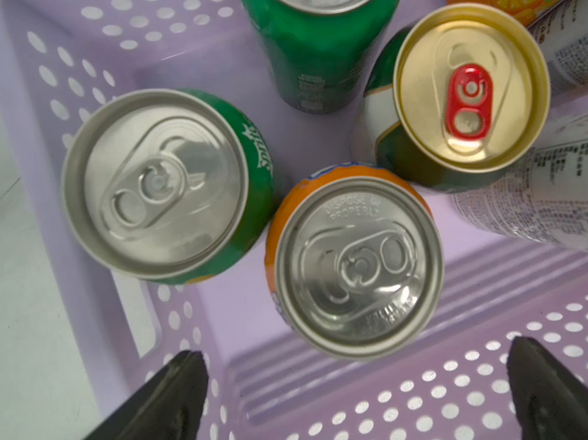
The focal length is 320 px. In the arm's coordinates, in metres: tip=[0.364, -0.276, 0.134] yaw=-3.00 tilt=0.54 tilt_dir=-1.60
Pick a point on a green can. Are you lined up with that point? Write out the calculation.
Green can: pixel (158, 185)
Going straight down, the gripper lands at: (337, 352)
Gap right in the image ≈ -0.055 m
Gap up in the image ≈ 0.048 m
Image right, in the arm's axes = (cos(yaw), sin(yaw)) = (cos(-3.00), sin(-3.00)) = (-0.990, -0.141)
Image up, in the arm's axes = (-sin(yaw), cos(yaw)) = (0.141, -0.990)
Move = gap right × image right + gap up × image up = -0.055 × (-0.990, -0.141) + 0.048 × (0.141, -0.990) = (0.061, -0.040) m
New position = tip + move = (0.364, -0.276) + (0.061, -0.040) = (0.425, -0.316) m
Length of the move = √(0.061² + (-0.040)²) = 0.073 m
Lined up (within 0.02 m)? 0.073 ≥ 0.02, so no
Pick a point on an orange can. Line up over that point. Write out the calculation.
Orange can: pixel (357, 263)
Going straight down, the gripper lands at: (337, 352)
Gap right in the image ≈ 0.007 m
Gap up in the image ≈ 0.025 m
Image right, in the arm's axes = (cos(yaw), sin(yaw)) = (cos(-3.00), sin(-3.00)) = (-0.990, -0.141)
Image up, in the arm's axes = (-sin(yaw), cos(yaw)) = (0.141, -0.990)
Move = gap right × image right + gap up × image up = 0.007 × (-0.990, -0.141) + 0.025 × (0.141, -0.990) = (-0.003, -0.026) m
New position = tip + move = (0.364, -0.276) + (-0.003, -0.026) = (0.361, -0.302) m
Length of the move = √((-0.003)² + (-0.026)²) = 0.026 m
Lined up already (within 0.02 m)? 0.026 ≥ 0.02, so no
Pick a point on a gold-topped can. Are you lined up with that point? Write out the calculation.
Gold-topped can: pixel (469, 87)
Going straight down, the gripper lands at: (337, 352)
Gap right in the image ≈ 0.044 m
Gap up in the image ≈ 0.079 m
Image right, in the arm's axes = (cos(yaw), sin(yaw)) = (cos(-3.00), sin(-3.00)) = (-0.990, -0.141)
Image up, in the arm's axes = (-sin(yaw), cos(yaw)) = (0.141, -0.990)
Move = gap right × image right + gap up × image up = 0.044 × (-0.990, -0.141) + 0.079 × (0.141, -0.990) = (-0.032, -0.084) m
New position = tip + move = (0.364, -0.276) + (-0.032, -0.084) = (0.332, -0.360) m
Length of the move = √((-0.032)² + (-0.084)²) = 0.090 m
Lined up (within 0.02 m)? 0.090 ≥ 0.02, so no
